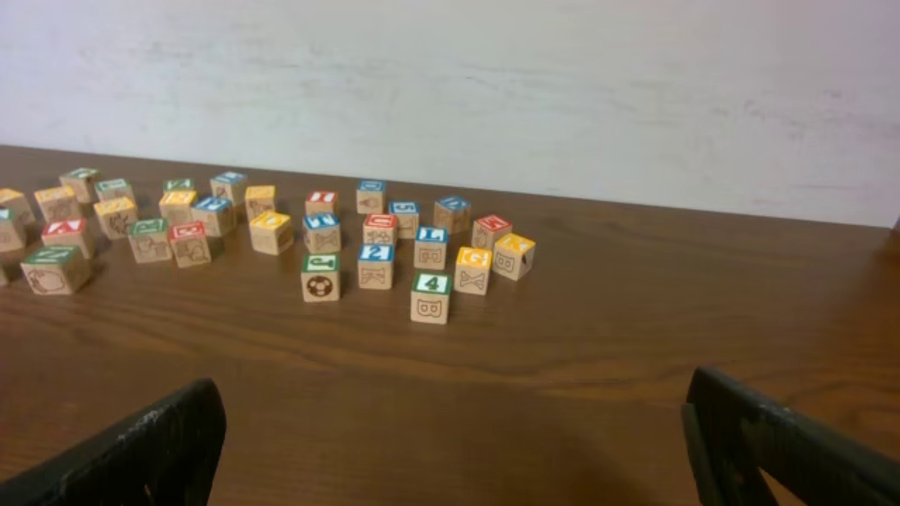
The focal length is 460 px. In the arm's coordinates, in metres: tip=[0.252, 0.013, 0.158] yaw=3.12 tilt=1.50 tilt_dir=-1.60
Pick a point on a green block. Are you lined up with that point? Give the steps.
Green block: pixel (429, 283)
Spot straight below the gripper: below the image
Error right in the image ~ -0.008 m
Error up in the image ~ 0.249 m
Image right, in the arm's axes = (cos(yaw), sin(yaw)) = (cos(3.12), sin(3.12)) = (-1.000, 0.022)
Image up, in the arm's axes = (-sin(yaw), cos(yaw)) = (-0.022, -1.000)
Move = error right * image right + error up * image up = -0.008 * (-1.000, 0.022) + 0.249 * (-0.022, -1.000) = (0.003, -0.249) m
Goal = tip + move = (0.252, 0.013) + (0.003, -0.249) = (0.255, -0.236) m
Length of the move = sqrt(0.003**2 + (-0.249)**2) = 0.249 m
Lined up (within 0.02 m)? 0.249 >= 0.02, so no
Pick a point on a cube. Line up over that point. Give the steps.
Cube: pixel (54, 267)
Spot straight below the gripper: below the image
Error right in the image ~ -0.309 m
Error up in the image ~ 0.241 m
Image right, in the arm's axes = (cos(yaw), sin(yaw)) = (cos(3.12), sin(3.12)) = (-1.000, 0.022)
Image up, in the arm's axes = (-sin(yaw), cos(yaw)) = (-0.022, -1.000)
Move = error right * image right + error up * image up = -0.309 * (-1.000, 0.022) + 0.241 * (-0.022, -1.000) = (0.304, -0.248) m
Goal = tip + move = (0.252, 0.013) + (0.304, -0.248) = (0.556, -0.235) m
Length of the move = sqrt(0.304**2 + (-0.248)**2) = 0.392 m
Lined up to begin with (within 0.02 m)? 0.392 >= 0.02, so no
